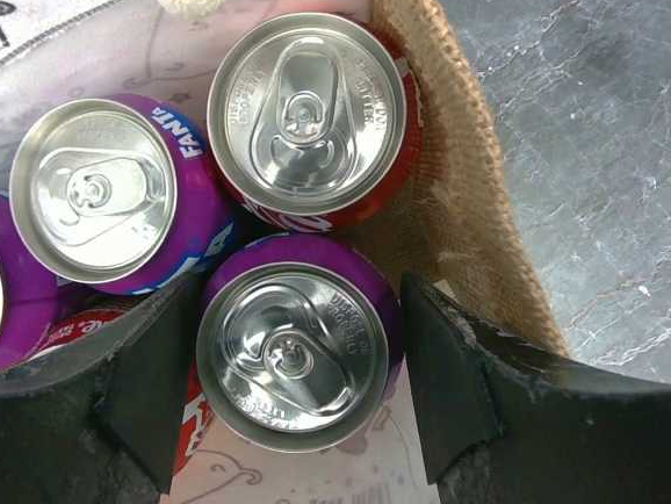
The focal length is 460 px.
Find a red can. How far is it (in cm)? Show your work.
Position in the image: (316, 132)
Edge pixels: (298, 12), (329, 228)
Span in pixels = √((329 - 298)² + (228 - 12)²) = 218 px
True span ≈ 5.9 cm
Distance from the camera = focal length · true span / span in pixels = 460 · 5.9 / 218 = 12.4 cm
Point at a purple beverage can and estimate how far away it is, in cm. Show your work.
Position in the image: (301, 336)
Edge pixels: (299, 235), (299, 451)
Span in pixels = 451 - 235 = 216 px
True span ≈ 6.0 cm
Distance from the camera = focal length · true span / span in pixels = 460 · 6.0 / 216 = 12.8 cm
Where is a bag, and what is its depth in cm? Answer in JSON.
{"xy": [37, 28], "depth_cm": 10.9}
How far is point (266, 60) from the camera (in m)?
0.123
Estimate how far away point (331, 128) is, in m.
0.120
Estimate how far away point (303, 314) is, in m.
0.125
